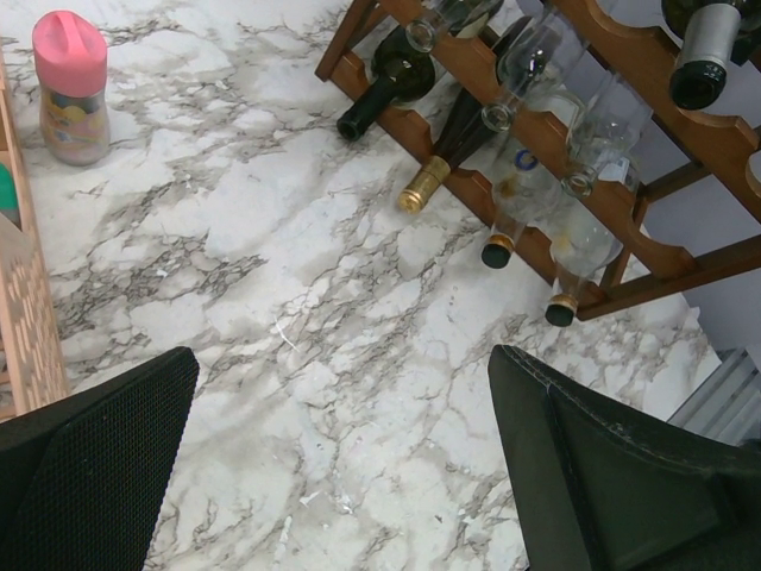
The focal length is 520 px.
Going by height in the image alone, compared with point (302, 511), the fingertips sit higher.
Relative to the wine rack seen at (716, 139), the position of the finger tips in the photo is lower.
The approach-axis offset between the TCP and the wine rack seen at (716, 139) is 26.8 cm.
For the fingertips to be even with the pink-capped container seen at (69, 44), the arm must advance 24.1 cm.
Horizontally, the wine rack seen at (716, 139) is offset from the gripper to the right.
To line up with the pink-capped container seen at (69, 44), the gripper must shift left.
